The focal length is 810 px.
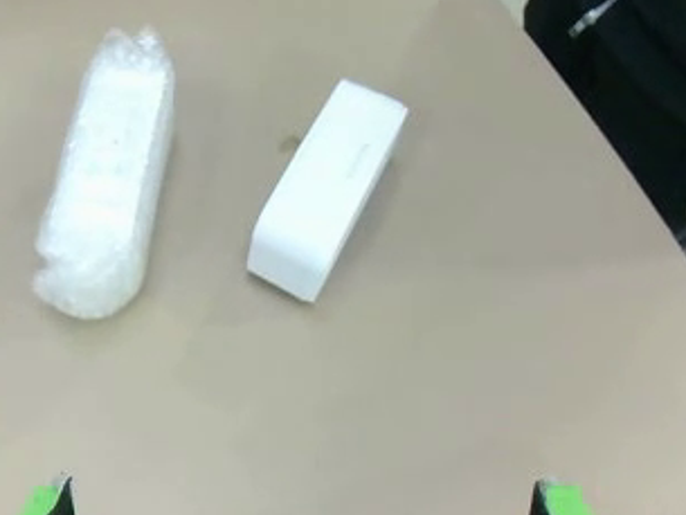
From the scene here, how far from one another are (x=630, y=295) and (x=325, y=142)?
0.251 meters

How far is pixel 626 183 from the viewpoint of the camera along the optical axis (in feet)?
2.011

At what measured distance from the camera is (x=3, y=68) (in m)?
0.556

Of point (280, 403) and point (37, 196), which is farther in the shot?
point (37, 196)

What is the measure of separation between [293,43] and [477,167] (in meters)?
0.168

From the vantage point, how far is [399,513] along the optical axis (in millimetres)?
466

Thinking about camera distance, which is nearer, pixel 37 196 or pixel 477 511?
pixel 477 511

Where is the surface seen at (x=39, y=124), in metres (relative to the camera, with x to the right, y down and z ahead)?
(-0.211, -0.094, 0.540)

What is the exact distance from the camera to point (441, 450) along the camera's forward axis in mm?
488

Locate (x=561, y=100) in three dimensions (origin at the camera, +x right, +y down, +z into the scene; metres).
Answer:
(0.177, -0.126, 0.638)

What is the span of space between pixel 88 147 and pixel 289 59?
206mm

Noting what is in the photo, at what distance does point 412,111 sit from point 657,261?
0.216m

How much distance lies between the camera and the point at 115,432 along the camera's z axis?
45.6 cm

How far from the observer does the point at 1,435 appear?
44.1 cm

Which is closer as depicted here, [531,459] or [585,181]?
[531,459]

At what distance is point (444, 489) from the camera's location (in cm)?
47.7

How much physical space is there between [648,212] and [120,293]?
15.67 inches

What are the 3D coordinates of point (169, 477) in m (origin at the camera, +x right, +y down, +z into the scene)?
(-0.098, 0.127, 0.450)

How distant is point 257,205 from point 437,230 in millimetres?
124

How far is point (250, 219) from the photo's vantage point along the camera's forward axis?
21.07 inches

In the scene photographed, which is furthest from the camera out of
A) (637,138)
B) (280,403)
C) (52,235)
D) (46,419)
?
(637,138)

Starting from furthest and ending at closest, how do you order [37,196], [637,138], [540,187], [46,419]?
[637,138] > [540,187] > [37,196] > [46,419]

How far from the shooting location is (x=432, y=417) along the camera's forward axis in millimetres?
496
